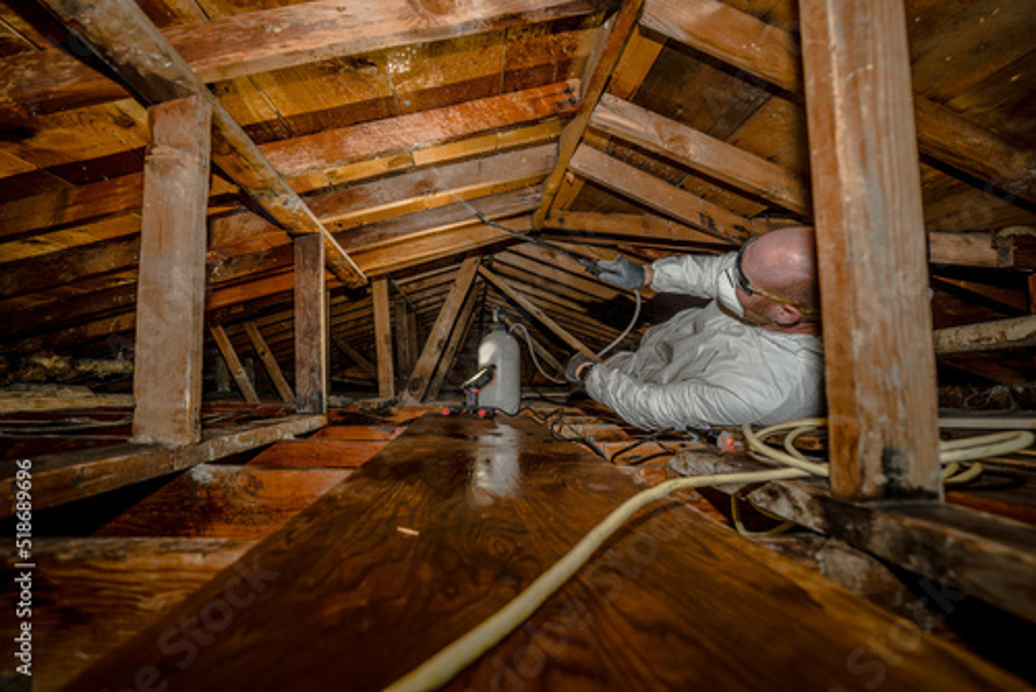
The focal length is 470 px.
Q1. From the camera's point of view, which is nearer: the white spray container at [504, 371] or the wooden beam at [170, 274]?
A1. The wooden beam

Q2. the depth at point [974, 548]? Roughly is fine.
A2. Roughly 22 inches

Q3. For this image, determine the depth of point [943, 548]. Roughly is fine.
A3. Roughly 23 inches

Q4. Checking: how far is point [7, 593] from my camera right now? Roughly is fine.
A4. Roughly 25 inches

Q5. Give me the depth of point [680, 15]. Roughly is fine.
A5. Roughly 47 inches

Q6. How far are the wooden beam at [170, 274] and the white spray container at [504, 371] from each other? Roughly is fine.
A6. Roughly 54 inches

